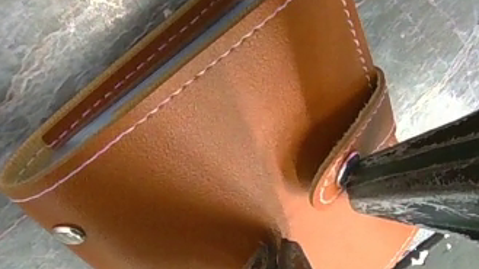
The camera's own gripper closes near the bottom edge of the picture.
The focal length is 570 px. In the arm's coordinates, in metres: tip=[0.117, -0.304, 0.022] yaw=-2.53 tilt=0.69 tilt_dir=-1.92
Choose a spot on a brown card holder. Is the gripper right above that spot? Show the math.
Brown card holder: at (207, 146)
Spot straight below the gripper: (241, 229)
Gap right in the image ≈ -0.017 m
Gap up in the image ≈ 0.036 m
Image right, in the arm's axes = (cos(yaw), sin(yaw)) = (cos(-2.53), sin(-2.53)) = (-0.819, -0.574)
Image up, in the arm's axes = (-sin(yaw), cos(yaw)) = (0.574, -0.819)
Move = gap right × image right + gap up × image up = -0.017 × (-0.819, -0.574) + 0.036 × (0.574, -0.819) = (0.035, -0.020) m
Goal = tip + move = (0.117, -0.304) + (0.035, -0.020) = (0.152, -0.324) m
Distance to move = √(0.035² + (-0.020)²) = 0.040 m
Lined up (within 0.02 m)? 0.040 ≥ 0.02, so no
